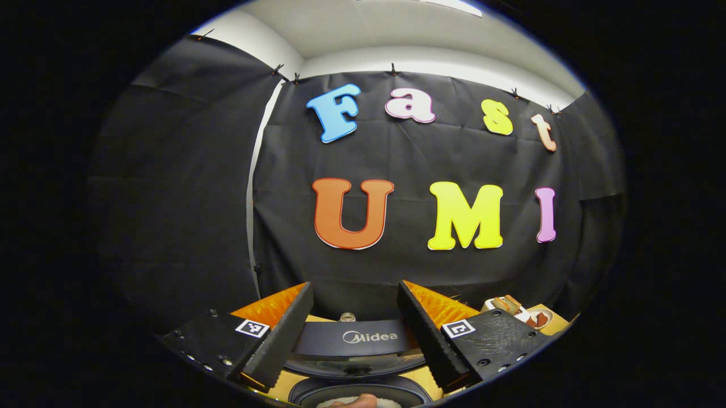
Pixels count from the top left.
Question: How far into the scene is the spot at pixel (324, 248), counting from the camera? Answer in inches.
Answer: approximately 27.6 in

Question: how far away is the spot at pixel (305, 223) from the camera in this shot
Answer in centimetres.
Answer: approximately 71.9 cm

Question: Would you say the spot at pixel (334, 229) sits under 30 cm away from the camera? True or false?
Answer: false

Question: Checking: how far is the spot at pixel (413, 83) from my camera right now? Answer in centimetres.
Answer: approximately 72.7 cm

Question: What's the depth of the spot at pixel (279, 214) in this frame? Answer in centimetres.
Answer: approximately 73.0 cm

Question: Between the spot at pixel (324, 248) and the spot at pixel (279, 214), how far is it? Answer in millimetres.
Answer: approximately 257 mm

